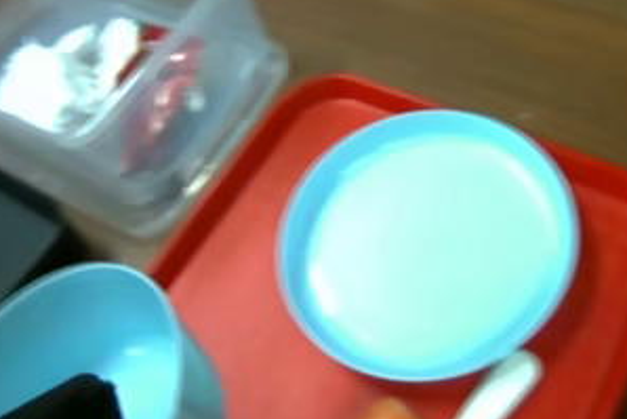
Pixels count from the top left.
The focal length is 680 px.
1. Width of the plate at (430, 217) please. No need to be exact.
185 millimeters
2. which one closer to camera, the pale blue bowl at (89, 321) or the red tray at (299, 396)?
The pale blue bowl
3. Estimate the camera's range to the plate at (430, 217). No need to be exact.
445 millimeters
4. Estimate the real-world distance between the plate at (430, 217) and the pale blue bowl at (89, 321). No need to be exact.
225 millimeters
